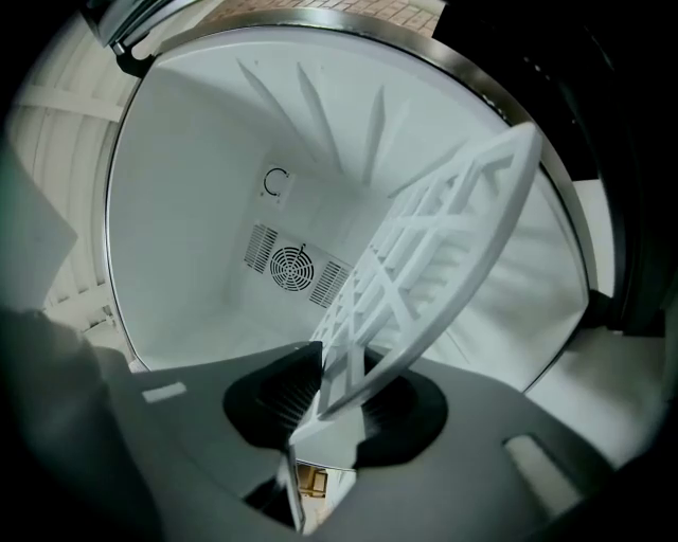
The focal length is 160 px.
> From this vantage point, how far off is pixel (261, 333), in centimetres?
approx. 31.3 centimetres
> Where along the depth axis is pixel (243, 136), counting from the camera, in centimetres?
approx. 16.1 centimetres
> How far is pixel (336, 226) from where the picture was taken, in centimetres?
approx. 25.5 centimetres
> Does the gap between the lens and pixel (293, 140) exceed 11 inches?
no
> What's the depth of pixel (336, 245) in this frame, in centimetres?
approx. 26.4 centimetres
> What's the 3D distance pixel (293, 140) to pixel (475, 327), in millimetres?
approx. 320 millimetres
